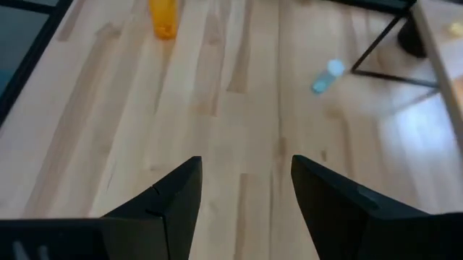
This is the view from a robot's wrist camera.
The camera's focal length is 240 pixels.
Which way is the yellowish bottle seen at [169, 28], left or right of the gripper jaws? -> left
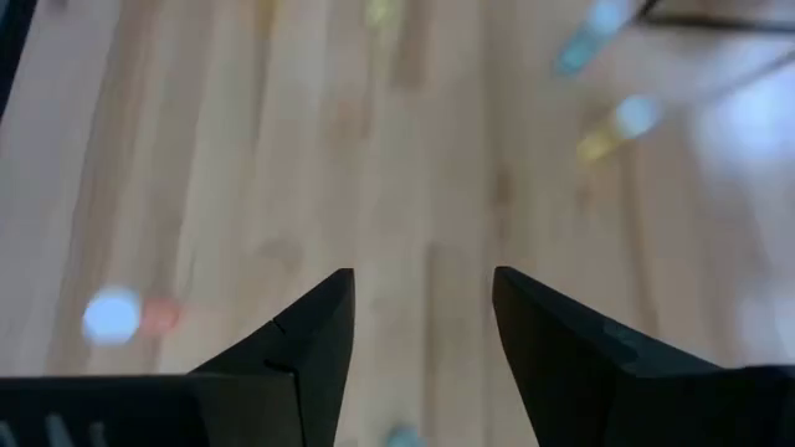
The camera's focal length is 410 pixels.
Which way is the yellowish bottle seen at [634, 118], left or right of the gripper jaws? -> right
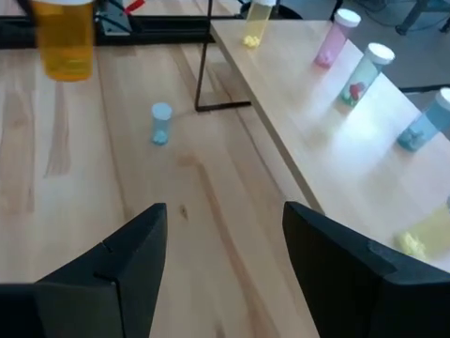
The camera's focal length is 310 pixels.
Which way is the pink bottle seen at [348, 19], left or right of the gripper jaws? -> right
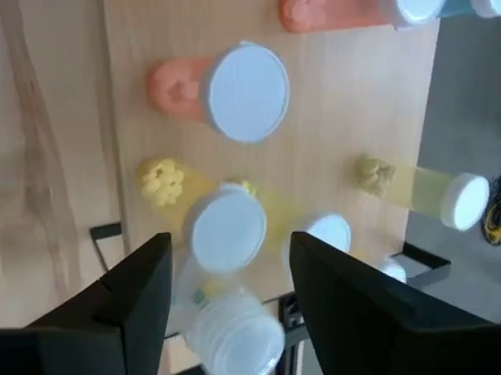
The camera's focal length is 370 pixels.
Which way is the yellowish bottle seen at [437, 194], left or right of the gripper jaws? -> right
